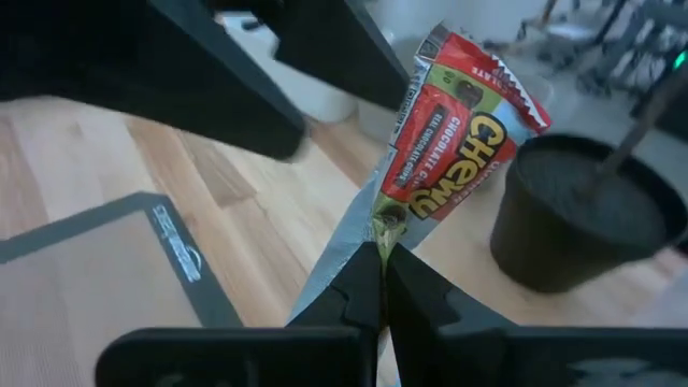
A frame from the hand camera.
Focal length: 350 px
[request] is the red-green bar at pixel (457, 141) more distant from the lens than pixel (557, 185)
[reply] No
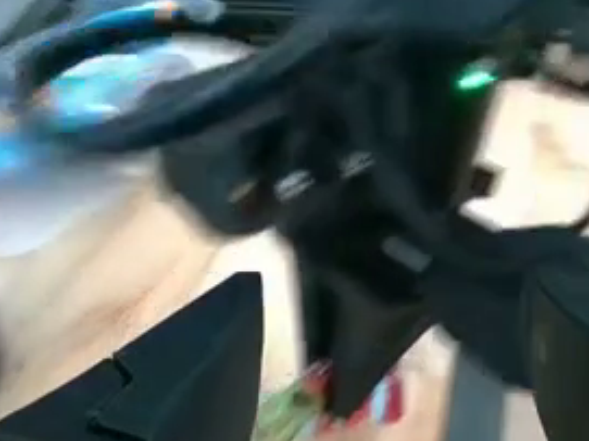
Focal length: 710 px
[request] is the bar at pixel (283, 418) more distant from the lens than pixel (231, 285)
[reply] Yes
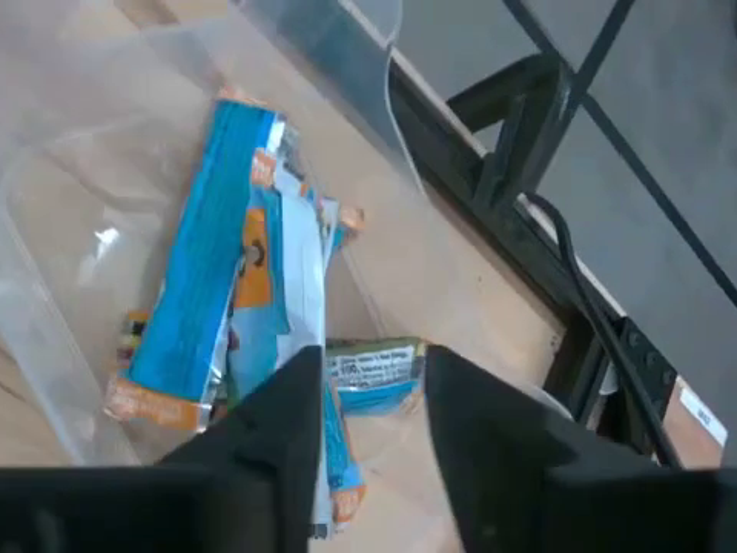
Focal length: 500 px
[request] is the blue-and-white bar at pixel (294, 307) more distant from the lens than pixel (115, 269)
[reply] No
